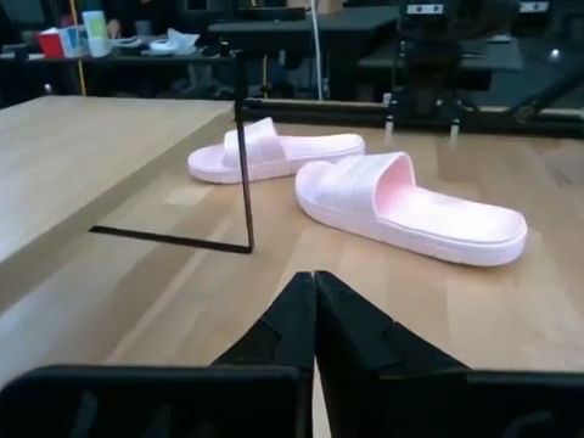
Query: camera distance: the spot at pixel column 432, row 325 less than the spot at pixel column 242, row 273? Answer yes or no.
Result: yes
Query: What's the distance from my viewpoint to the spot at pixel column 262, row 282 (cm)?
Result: 34.6
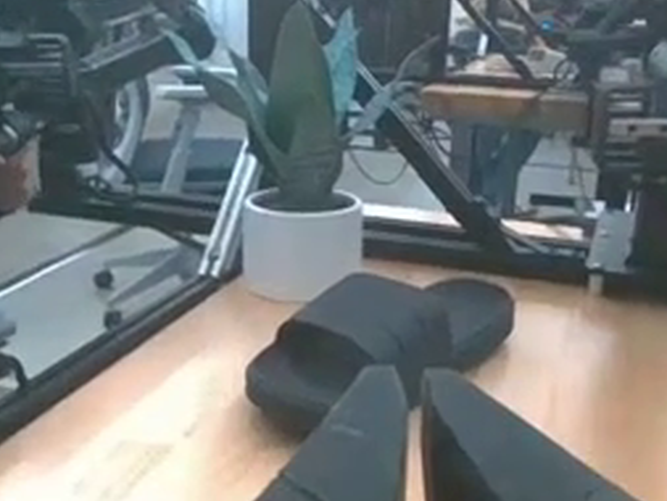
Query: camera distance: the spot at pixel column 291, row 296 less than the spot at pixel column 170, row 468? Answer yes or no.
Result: no
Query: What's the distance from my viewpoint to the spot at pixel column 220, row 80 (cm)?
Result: 67.7
